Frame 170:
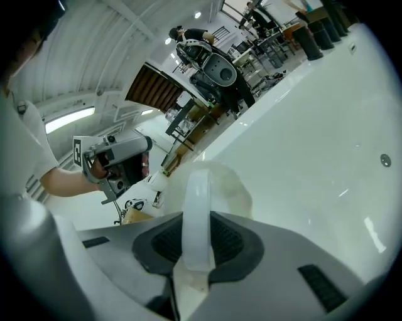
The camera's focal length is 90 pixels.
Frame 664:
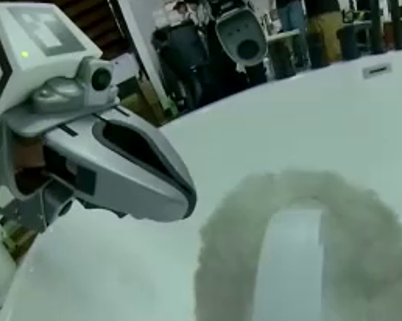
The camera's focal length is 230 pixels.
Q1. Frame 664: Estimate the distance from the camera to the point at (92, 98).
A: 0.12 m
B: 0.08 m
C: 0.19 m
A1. C

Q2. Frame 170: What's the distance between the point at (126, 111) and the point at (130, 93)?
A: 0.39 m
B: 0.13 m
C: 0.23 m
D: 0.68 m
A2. D

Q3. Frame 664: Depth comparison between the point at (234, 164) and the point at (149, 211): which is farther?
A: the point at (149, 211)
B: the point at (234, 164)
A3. B

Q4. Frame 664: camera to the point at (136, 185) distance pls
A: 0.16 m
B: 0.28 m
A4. A

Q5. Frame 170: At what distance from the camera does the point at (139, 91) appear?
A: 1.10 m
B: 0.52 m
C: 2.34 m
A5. C

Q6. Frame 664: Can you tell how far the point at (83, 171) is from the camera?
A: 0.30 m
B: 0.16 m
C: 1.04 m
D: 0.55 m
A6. B

